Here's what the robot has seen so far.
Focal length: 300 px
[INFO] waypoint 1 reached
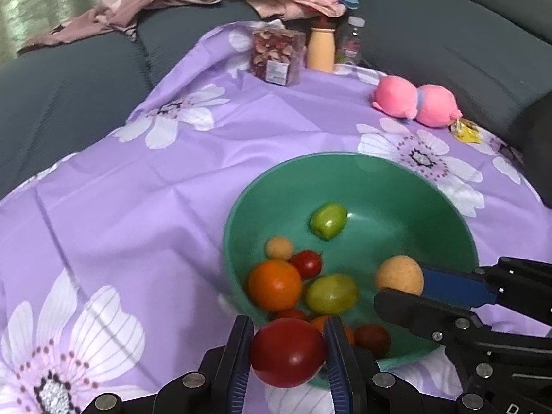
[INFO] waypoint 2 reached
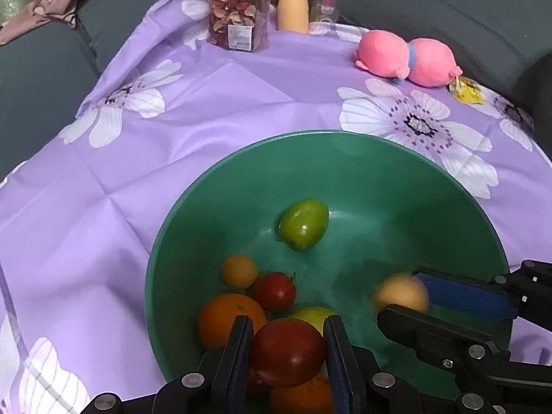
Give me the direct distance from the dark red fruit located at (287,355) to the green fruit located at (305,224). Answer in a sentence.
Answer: The Euclidean distance from the dark red fruit located at (287,355) to the green fruit located at (305,224) measures 0.13 m.
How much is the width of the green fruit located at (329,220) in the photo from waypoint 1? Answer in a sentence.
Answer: The green fruit located at (329,220) in the photo from waypoint 1 is roughly 0.03 m across.
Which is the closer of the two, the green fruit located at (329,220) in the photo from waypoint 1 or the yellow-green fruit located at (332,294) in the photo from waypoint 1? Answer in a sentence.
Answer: Comparing the green fruit located at (329,220) in the photo from waypoint 1 and the yellow-green fruit located at (332,294) in the photo from waypoint 1, the smaller distance from the camera belongs to the yellow-green fruit.
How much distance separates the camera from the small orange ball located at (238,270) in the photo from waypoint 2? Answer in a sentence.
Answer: Along the camera's viewing axis, the small orange ball located at (238,270) in the photo from waypoint 2 is 0.21 m out.
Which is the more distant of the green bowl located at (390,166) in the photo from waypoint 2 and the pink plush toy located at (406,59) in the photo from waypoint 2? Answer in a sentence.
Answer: Ranking the green bowl located at (390,166) in the photo from waypoint 2 and the pink plush toy located at (406,59) in the photo from waypoint 2 by depth, the farther comes out as the pink plush toy.
